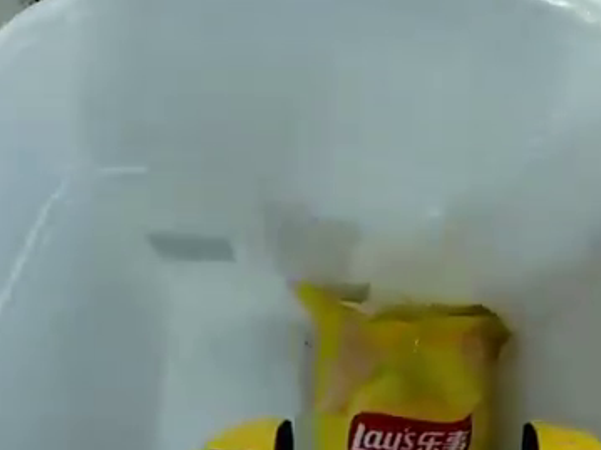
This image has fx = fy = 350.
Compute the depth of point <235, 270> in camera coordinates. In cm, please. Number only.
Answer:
18.9
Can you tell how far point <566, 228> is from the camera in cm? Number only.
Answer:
11.1
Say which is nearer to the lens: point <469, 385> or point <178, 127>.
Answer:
point <178, 127>
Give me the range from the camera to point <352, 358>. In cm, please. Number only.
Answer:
16.7
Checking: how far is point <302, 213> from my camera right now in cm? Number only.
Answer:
14.3
